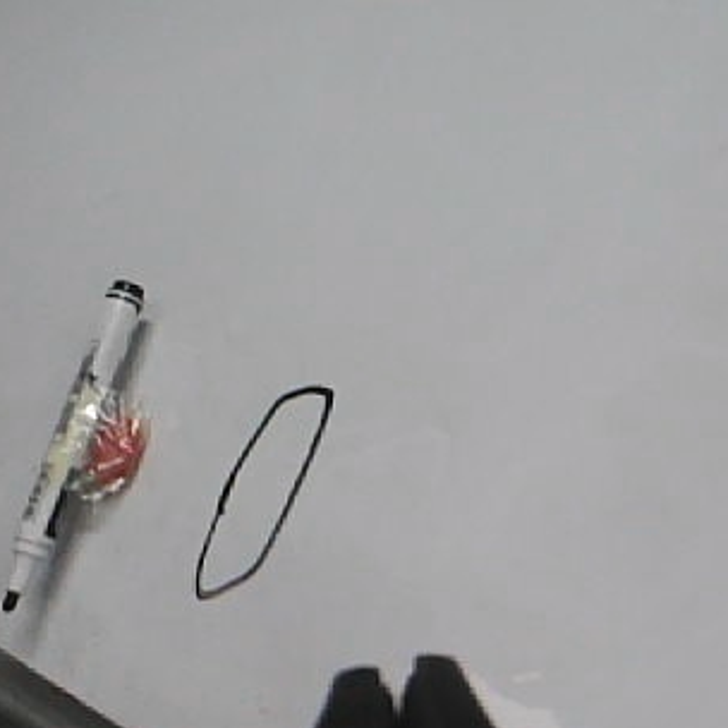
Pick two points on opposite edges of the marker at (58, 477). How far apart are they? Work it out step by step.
Real size ≈ 13.6 cm
Endpoints: (8, 612), (131, 282)
Apparent size = √((131 - 8)² + (612 - 282)²) = 352 px
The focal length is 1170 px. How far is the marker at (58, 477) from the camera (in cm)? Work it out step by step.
Depth = focal length × real size / apparent size = 1170 × 13.6 / 352 = 45.2 cm
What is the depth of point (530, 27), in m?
0.420
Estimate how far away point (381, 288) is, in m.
0.415
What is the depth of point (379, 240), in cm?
42.5
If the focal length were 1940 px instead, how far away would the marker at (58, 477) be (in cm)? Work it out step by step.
Depth = focal length × real size / apparent size = 1940 × 13.6 / 352 = 75.0 cm
